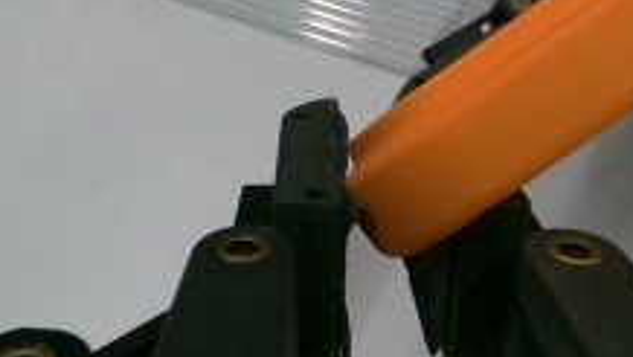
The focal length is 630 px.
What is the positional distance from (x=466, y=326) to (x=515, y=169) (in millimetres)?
23

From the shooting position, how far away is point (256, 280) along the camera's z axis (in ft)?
0.230

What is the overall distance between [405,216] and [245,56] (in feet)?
0.915

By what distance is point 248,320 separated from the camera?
0.063 metres

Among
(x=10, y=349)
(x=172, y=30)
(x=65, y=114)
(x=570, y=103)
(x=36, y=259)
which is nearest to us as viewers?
(x=10, y=349)

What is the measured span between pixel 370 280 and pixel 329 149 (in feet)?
0.584

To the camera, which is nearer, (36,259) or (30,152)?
(36,259)

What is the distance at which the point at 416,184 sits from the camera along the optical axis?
0.090 metres

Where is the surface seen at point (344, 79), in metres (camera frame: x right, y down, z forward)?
(0.015, -0.054, 0.341)

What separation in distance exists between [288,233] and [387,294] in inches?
7.28

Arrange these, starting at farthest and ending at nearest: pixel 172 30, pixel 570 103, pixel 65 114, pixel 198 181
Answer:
pixel 172 30, pixel 65 114, pixel 198 181, pixel 570 103

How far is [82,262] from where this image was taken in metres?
0.271

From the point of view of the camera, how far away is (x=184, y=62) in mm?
352

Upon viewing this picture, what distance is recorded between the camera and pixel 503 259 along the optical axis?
0.276 ft

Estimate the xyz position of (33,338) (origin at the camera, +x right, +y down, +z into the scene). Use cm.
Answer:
(-2.8, 1.6, 6.4)

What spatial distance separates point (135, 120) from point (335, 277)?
264 mm

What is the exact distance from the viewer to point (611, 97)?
8.3cm

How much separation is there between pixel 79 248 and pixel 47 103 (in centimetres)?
9.8

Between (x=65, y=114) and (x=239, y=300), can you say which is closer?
(x=239, y=300)

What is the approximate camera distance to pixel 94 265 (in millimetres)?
270

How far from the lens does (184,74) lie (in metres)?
0.346

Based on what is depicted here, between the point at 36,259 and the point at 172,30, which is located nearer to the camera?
the point at 36,259

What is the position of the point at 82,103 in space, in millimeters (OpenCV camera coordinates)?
(-122, -40, 332)
